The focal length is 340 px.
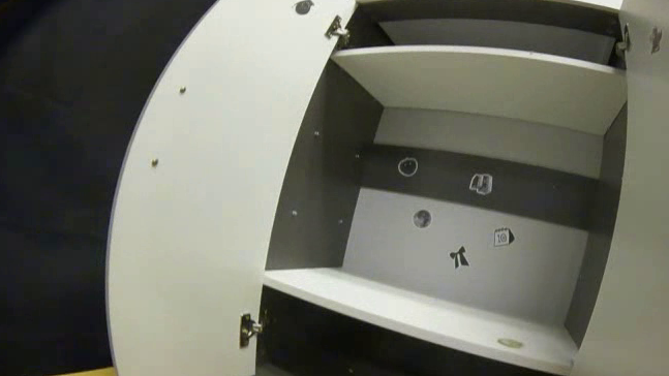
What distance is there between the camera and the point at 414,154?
70.5 centimetres

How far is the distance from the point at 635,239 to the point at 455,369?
0.507 meters

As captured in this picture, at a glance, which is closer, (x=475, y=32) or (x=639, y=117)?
(x=639, y=117)

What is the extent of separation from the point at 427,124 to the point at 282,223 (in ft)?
1.305

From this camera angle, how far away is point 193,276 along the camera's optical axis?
1.305ft

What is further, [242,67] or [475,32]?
[475,32]

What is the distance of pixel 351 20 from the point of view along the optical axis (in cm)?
58.2

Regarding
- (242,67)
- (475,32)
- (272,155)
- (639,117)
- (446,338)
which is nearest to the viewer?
(639,117)

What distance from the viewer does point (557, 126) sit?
0.555 meters

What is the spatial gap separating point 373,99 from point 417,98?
10.2 centimetres

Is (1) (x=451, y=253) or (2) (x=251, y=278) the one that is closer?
(2) (x=251, y=278)

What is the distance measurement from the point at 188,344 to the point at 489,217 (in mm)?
582

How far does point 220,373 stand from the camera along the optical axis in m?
0.426

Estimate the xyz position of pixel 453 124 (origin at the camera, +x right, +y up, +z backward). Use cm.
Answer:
(24.5, 16.6, -67.6)

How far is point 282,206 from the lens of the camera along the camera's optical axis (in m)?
0.546

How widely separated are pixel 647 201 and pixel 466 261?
42.5cm

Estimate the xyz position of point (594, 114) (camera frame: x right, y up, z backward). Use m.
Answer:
(0.430, 0.184, -0.441)

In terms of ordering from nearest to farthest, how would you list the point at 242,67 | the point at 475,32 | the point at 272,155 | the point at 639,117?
the point at 639,117, the point at 242,67, the point at 272,155, the point at 475,32

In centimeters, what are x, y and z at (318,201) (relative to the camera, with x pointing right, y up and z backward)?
(-3.0, -2.9, -63.1)

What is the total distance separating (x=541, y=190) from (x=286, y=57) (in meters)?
0.528

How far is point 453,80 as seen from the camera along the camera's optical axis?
545 mm

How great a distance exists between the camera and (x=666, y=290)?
0.133 m

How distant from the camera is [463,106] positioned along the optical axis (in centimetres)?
64.2
